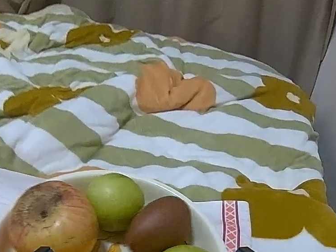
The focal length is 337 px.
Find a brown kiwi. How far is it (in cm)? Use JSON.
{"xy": [160, 227], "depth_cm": 26.2}
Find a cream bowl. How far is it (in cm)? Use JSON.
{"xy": [216, 242], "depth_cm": 27.8}
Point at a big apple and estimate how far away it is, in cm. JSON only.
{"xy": [53, 227], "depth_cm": 23.4}
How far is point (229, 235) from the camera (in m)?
0.332
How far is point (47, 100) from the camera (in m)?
0.740
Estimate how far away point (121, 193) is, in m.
0.283
